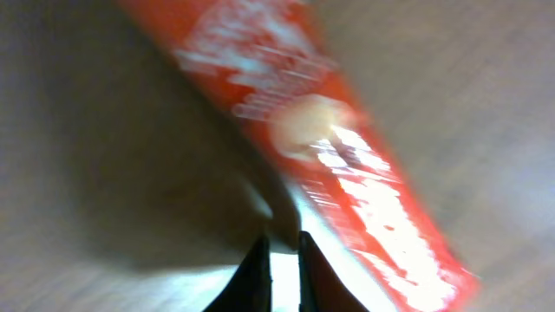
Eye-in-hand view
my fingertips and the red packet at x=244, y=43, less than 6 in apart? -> yes
